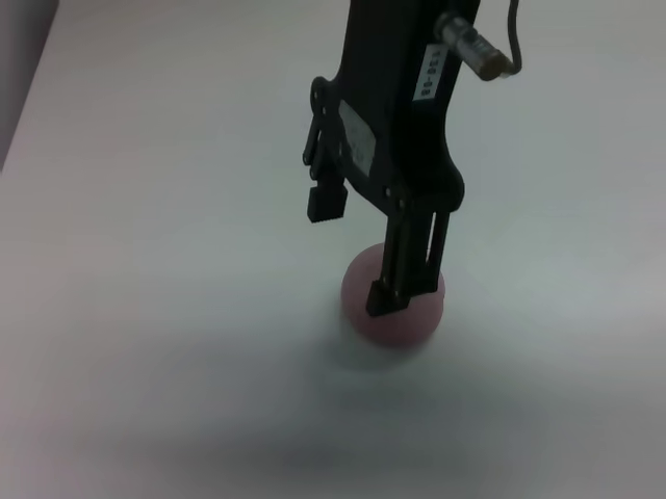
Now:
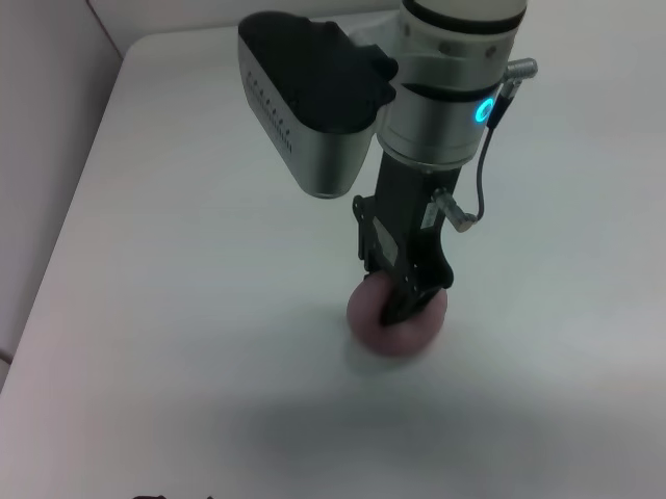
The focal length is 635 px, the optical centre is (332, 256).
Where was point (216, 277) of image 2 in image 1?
[168, 252]
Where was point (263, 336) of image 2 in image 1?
[222, 319]
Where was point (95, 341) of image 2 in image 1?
[32, 326]
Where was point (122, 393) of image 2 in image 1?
[64, 385]
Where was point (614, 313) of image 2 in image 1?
[614, 290]
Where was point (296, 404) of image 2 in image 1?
[259, 396]
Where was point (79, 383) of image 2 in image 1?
[16, 374]
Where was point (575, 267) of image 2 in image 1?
[572, 238]
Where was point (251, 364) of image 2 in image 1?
[209, 351]
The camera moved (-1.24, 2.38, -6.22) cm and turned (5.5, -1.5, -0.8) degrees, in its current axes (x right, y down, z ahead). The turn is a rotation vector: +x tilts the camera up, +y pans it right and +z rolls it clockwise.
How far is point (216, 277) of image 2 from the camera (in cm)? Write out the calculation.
Match in image 1: (168, 252)
Lens distortion: small
Corrected for the turn = (168, 252) rotated by (-5.5, 1.5, 0.8) degrees = (185, 311)
Parallax in y = 311 - 277 = 34 px
Pixels from centre = 311 - 256 = 55 px
Depth = (focal length × move down - pixels from centre × move ahead) / parallax = (635 × 2.38 - 55 × (-6.22)) / 34 = (1511.3 - (-342.1)) / 34 = 1853.4 / 34 = 54.5 cm
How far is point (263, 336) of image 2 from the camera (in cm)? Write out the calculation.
Match in image 1: (222, 319)
Lens distortion: small
Corrected for the turn = (222, 319) rotated by (-5.5, 1.5, 0.8) degrees = (236, 379)
Parallax in y = 379 - 336 = 43 px
Pixels from centre = 379 - 256 = 123 px
Depth = (focal length × move down - pixels from centre × move ahead) / parallax = (635 × 2.38 - 123 × (-6.22)) / 43 = (1511.3 - (-765.06)) / 43 = 2276.36 / 43 = 52.9 cm
